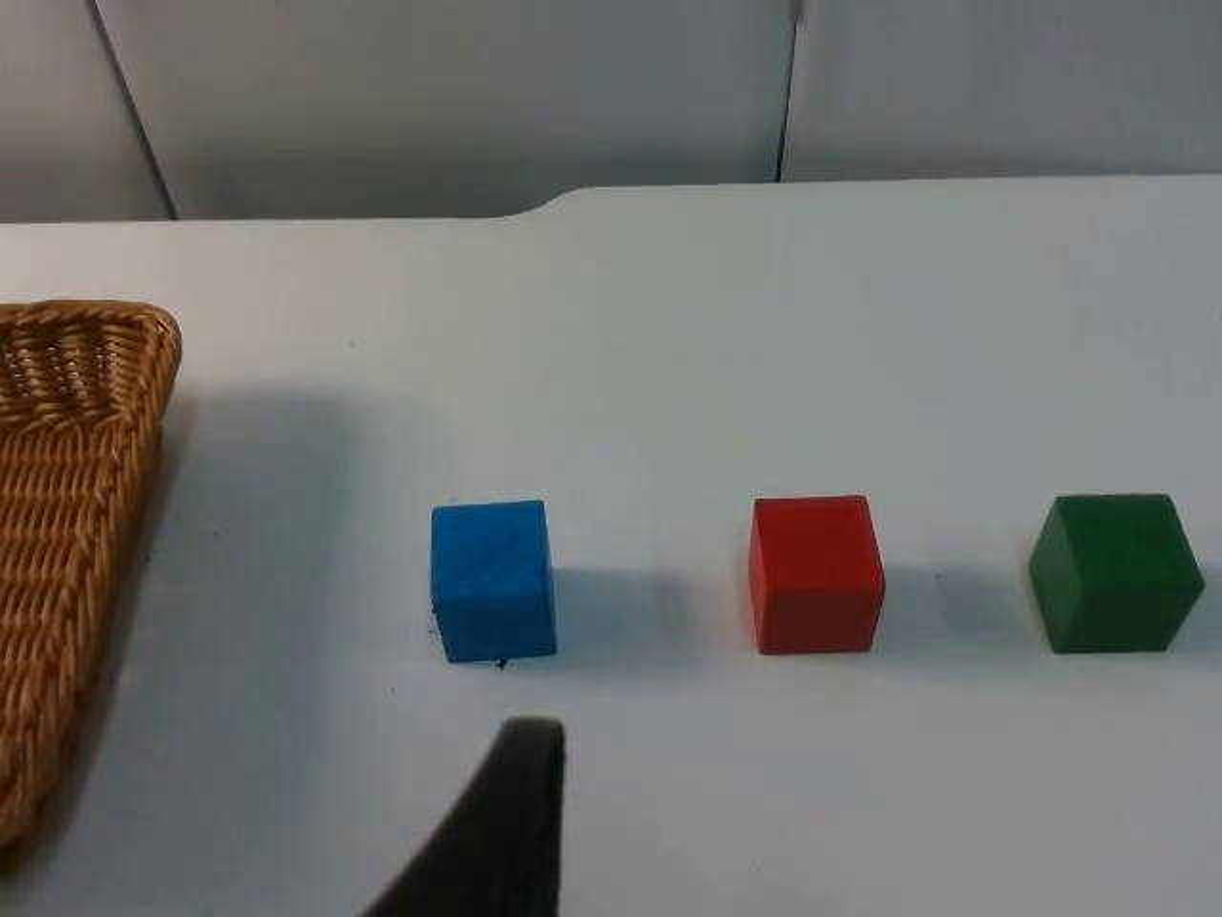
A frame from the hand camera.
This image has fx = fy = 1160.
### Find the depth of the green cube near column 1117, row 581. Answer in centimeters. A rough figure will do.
45 cm

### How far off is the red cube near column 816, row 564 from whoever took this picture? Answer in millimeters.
457 mm

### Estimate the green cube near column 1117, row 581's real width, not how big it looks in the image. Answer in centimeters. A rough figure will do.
7 cm

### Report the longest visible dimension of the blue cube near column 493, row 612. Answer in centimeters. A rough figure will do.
6 cm

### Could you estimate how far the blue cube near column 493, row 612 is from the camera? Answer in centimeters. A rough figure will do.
46 cm

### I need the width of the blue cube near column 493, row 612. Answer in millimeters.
46 mm

